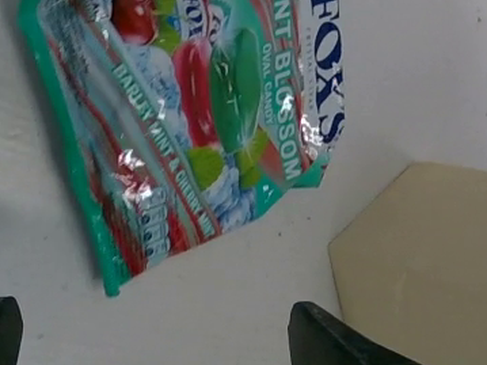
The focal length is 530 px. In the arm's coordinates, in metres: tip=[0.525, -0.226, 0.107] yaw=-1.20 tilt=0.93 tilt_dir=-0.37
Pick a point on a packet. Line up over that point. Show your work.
Packet: at (186, 49)
Going straight down, the gripper lands at: (19, 256)
Gap right in the image ~ 0.059 m
Gap up in the image ~ 0.078 m
Image right, in the arm's axes = (cos(yaw), sin(yaw)) = (cos(-1.20), sin(-1.20)) = (0.362, -0.932)
Image up, in the arm's axes = (-sin(yaw), cos(yaw)) = (0.932, 0.362)
Move = gap right * image right + gap up * image up = 0.059 * (0.362, -0.932) + 0.078 * (0.932, 0.362) = (0.094, -0.027) m
Target = tip + move = (0.525, -0.226) + (0.094, -0.027) = (0.619, -0.253) m
Length of the move = sqrt(0.094**2 + (-0.027)**2) = 0.098 m
Lined up before moving (within 0.02 m)? 0.098 >= 0.02, so no
